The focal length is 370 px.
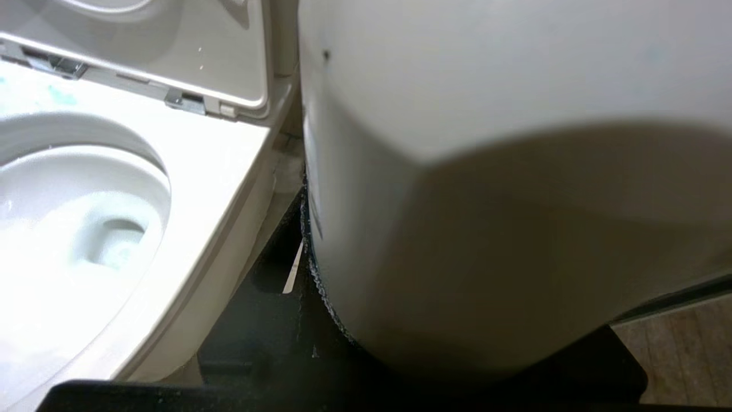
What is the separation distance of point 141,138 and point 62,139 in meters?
0.127

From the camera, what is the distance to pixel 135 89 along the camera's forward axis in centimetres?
48.9

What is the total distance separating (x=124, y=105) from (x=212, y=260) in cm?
24.1

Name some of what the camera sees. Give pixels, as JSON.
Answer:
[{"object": "bottle", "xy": [486, 171]}]

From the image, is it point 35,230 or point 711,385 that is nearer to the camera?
point 35,230

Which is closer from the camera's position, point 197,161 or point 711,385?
point 197,161

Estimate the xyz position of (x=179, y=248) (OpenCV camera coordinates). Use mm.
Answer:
(-215, 48, 418)

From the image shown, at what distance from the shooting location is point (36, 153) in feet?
1.630

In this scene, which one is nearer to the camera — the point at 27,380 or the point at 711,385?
the point at 27,380

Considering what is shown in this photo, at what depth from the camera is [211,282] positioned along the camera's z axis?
19.52 inches

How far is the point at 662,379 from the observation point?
855 millimetres

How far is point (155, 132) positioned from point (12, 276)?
27.6 cm

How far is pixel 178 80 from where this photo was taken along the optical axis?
1.530 ft

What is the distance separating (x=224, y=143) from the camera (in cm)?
49.0

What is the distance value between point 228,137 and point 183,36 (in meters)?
0.130

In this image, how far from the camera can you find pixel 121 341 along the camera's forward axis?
36.2cm

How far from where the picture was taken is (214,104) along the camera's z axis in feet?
1.600

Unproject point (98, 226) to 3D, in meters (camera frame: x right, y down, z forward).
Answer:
(-0.429, 0.034, 0.580)
